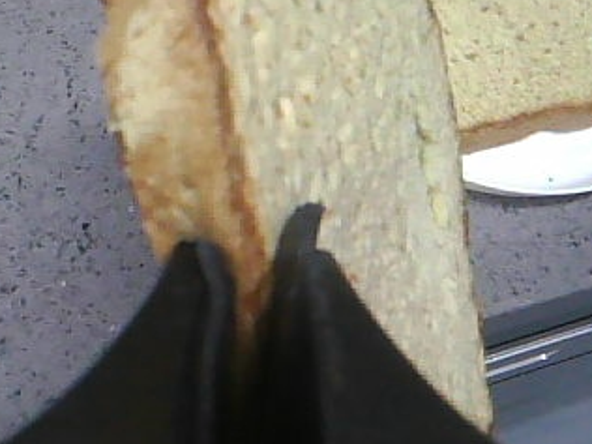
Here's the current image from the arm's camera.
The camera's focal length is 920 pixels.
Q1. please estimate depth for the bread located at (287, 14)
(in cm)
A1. About 12.5 cm.

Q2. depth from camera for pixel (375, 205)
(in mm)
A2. About 147 mm.

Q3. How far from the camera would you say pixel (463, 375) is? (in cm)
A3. About 17.6 cm.

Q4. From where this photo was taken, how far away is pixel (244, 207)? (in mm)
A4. About 113 mm.

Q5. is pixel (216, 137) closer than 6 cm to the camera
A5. No.

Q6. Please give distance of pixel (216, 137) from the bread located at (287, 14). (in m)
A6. About 0.025 m.

